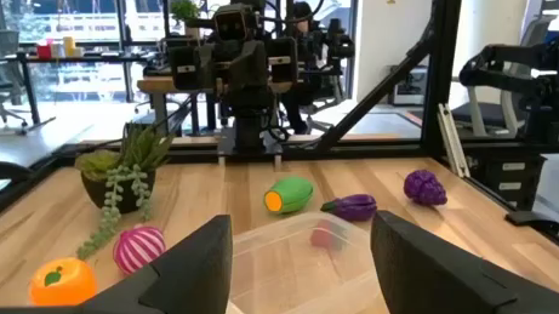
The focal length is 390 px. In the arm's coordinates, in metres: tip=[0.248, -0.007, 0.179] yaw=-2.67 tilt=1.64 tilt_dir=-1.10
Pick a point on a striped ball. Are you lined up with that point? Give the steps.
Striped ball: pixel (140, 247)
Where the gripper would land if it went straight down: below the image
Gap right in the image ~ -0.137 m
Gap up in the image ~ 0.260 m
Image right, in the arm's axes = (cos(yaw), sin(yaw)) = (cos(-2.67), sin(-2.67)) = (-0.891, -0.454)
Image up, in the arm's axes = (-sin(yaw), cos(yaw)) = (0.454, -0.891)
Move = gap right * image right + gap up * image up = -0.137 * (-0.891, -0.454) + 0.260 * (0.454, -0.891) = (0.240, -0.169) m
New position = tip + move = (0.248, -0.007) + (0.240, -0.169) = (0.488, -0.176) m
Distance to move = sqrt(0.240**2 + (-0.169)**2) = 0.294 m
Lined up (within 0.02 m)? 0.294 >= 0.02, so no
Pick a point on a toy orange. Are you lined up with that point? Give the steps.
Toy orange: pixel (63, 285)
Where the gripper would land if it went straight down: below the image
Gap right in the image ~ -0.182 m
Gap up in the image ~ 0.193 m
Image right, in the arm's axes = (cos(yaw), sin(yaw)) = (cos(-2.67), sin(-2.67)) = (-0.891, -0.454)
Image up, in the arm's axes = (-sin(yaw), cos(yaw)) = (0.454, -0.891)
Move = gap right * image right + gap up * image up = -0.182 * (-0.891, -0.454) + 0.193 * (0.454, -0.891) = (0.250, -0.089) m
New position = tip + move = (0.248, -0.007) + (0.250, -0.089) = (0.498, -0.096) m
Distance to move = sqrt(0.250**2 + (-0.089)**2) = 0.265 m
Lined up (within 0.02 m)? 0.265 >= 0.02, so no
